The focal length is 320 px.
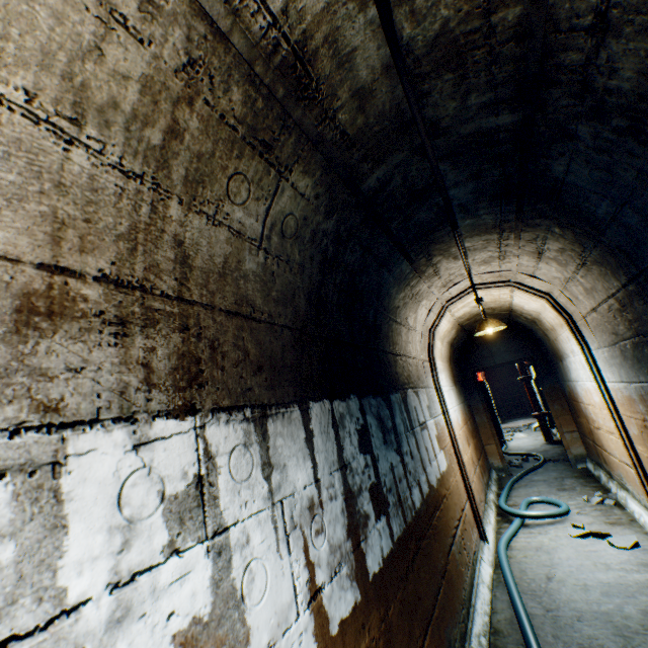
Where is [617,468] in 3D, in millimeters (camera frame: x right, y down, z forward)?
(3810, 1875, 4211)

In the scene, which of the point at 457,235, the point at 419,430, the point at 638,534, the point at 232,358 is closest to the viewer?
the point at 232,358

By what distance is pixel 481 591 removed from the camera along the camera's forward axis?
9.47 ft

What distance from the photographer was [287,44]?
3.48 ft

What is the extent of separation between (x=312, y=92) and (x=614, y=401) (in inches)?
160

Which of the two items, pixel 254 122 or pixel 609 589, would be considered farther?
pixel 609 589

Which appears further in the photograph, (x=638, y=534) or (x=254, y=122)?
(x=638, y=534)

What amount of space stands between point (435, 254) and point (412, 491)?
199 centimetres

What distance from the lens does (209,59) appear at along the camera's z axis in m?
0.96

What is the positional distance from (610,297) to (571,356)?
8.10 feet

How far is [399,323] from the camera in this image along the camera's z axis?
318 cm

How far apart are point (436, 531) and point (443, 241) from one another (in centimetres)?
233

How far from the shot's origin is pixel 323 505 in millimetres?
1337

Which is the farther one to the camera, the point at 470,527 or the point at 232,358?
the point at 470,527

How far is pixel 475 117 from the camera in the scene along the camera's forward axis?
1.57 metres

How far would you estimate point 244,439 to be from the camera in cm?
107

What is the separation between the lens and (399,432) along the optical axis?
245 cm

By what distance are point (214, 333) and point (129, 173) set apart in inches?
20.3

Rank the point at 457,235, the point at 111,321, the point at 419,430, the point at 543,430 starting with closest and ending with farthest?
the point at 111,321 → the point at 457,235 → the point at 419,430 → the point at 543,430

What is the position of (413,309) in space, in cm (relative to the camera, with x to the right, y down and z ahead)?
(97, -16, 350)

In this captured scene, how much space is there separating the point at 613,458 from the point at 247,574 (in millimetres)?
5287

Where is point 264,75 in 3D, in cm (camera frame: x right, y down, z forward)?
(-20, -82, 107)

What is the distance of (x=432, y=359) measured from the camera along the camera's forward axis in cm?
435
